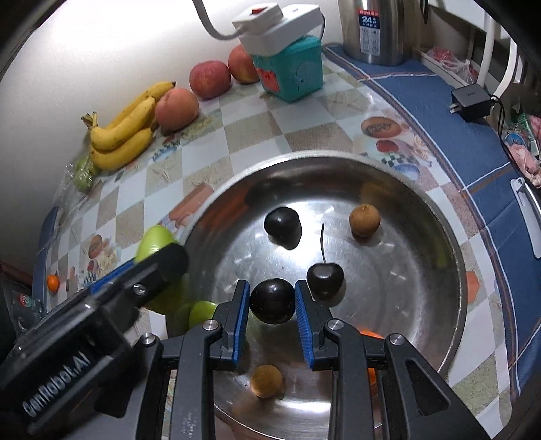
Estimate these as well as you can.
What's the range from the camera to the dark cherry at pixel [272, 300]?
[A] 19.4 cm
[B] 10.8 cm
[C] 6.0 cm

[B]

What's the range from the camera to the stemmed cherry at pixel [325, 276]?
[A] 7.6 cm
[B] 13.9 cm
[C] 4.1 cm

[B]

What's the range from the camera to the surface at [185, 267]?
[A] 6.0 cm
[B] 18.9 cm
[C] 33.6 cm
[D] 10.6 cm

[D]

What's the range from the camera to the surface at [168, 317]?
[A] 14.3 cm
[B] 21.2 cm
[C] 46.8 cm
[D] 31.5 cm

[A]

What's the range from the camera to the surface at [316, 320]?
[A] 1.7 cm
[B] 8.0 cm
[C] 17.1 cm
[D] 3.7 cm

[B]

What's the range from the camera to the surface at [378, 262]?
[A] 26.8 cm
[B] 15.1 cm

[B]

